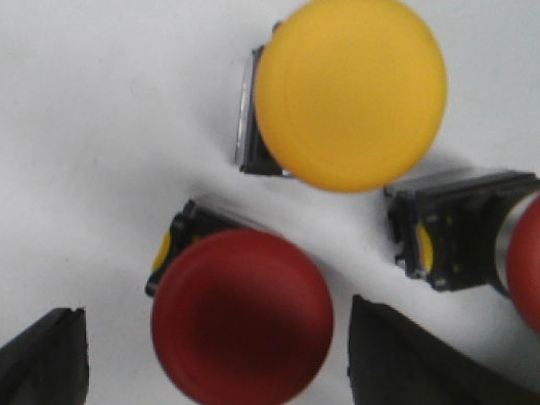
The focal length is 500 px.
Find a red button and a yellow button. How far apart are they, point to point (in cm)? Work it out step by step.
Red button: pixel (242, 320), depth ≈ 10.3 cm
Yellow button: pixel (352, 94), depth ≈ 9.9 cm
Difference across the image ≈ 5.0 cm
Depth difference = 10.3 - 9.9 = 0.4 cm
Total distance = √(difference across the image² + depth difference²) = √(5.0² + 0.4²) = 5.0 cm
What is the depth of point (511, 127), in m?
0.18
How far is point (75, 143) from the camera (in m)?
0.17
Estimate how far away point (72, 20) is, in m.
0.17
